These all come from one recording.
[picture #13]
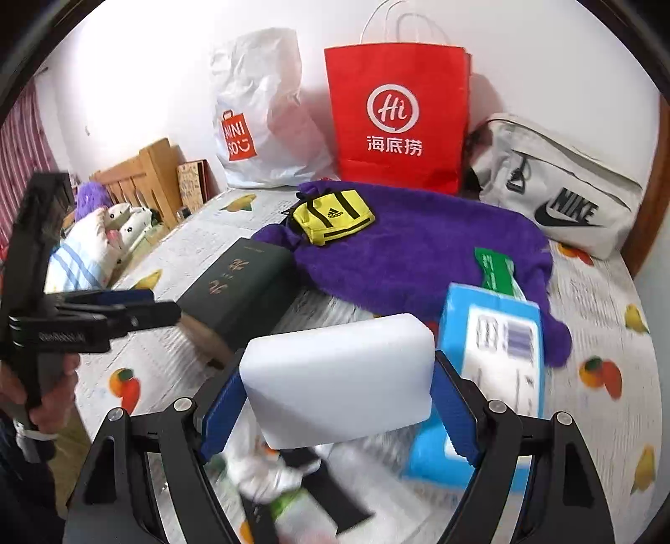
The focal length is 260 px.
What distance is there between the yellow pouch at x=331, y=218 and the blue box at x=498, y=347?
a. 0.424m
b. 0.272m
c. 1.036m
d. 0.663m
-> b. 0.272m
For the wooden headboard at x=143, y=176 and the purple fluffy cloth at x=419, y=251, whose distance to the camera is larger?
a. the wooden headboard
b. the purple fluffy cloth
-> a. the wooden headboard
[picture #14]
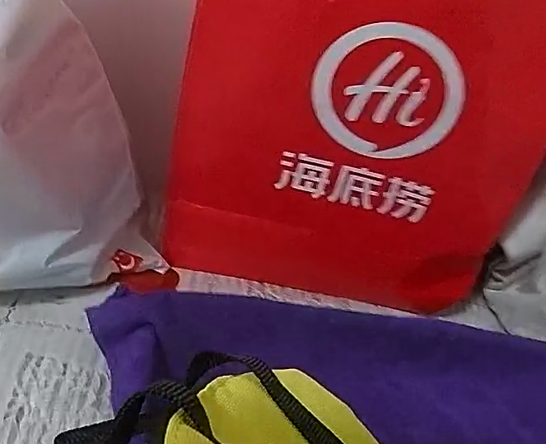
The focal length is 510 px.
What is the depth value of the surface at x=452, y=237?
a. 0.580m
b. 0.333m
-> b. 0.333m
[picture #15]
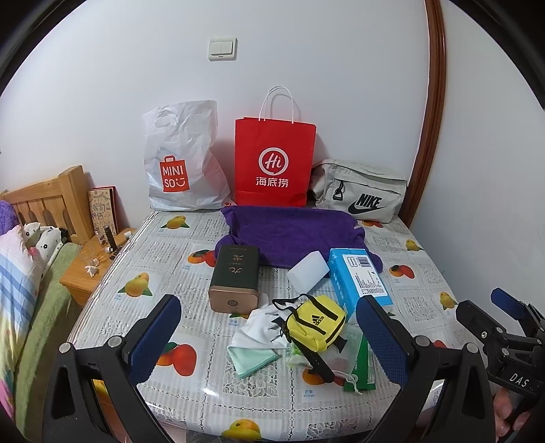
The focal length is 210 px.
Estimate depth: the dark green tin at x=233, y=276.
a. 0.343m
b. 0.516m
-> a. 0.343m
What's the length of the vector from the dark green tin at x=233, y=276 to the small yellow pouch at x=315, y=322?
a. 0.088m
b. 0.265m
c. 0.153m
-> c. 0.153m
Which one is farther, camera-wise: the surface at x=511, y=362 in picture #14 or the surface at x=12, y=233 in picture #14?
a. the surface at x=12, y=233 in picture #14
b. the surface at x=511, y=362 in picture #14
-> b. the surface at x=511, y=362 in picture #14
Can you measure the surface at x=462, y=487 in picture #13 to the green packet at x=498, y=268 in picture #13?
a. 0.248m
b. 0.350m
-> a. 0.248m
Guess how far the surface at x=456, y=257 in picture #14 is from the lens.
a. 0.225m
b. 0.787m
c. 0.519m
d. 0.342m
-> d. 0.342m
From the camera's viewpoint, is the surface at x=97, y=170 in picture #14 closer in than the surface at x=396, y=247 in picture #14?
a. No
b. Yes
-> b. Yes
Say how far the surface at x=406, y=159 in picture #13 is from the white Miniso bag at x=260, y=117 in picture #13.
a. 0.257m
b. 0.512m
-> a. 0.257m
